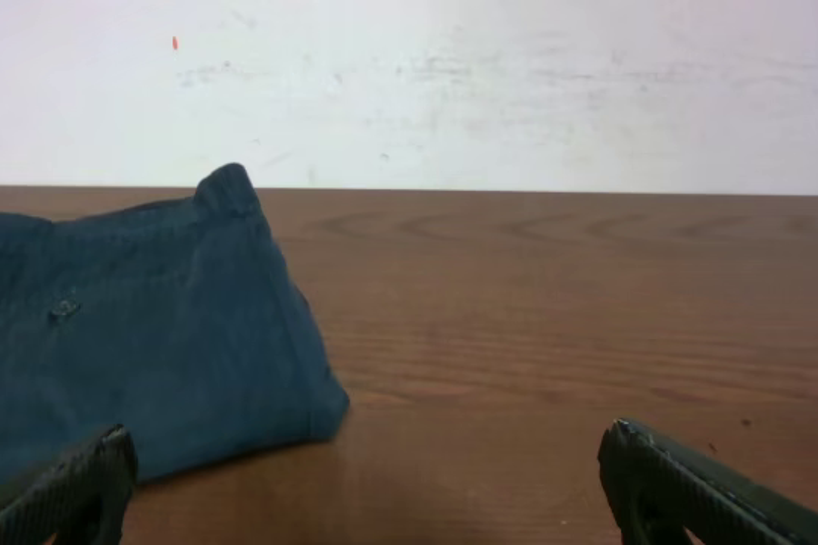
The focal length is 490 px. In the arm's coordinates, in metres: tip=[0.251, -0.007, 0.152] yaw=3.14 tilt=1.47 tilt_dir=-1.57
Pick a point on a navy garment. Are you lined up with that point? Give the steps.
Navy garment: at (94, 348)
Spot straight below the gripper: below the picture
Offset right in the picture ~ -0.142 m
Offset up in the picture ~ 0.136 m
Picture right, in the arm's axes = (cos(yaw), sin(yaw)) = (cos(3.14), sin(3.14)) = (-1.000, 0.002)
Picture up, in the arm's axes = (-sin(yaw), cos(yaw)) = (-0.002, -1.000)
Move = offset right * picture right + offset up * picture up = -0.142 * (-1.000, 0.002) + 0.136 * (-0.002, -1.000) = (0.142, -0.136) m
Goal = tip + move = (0.251, -0.007) + (0.142, -0.136) = (0.393, -0.143) m
Length of the move = sqrt(0.142**2 + (-0.136)**2) = 0.197 m
Lined up (within 0.02 m)? 0.197 >= 0.02, so no
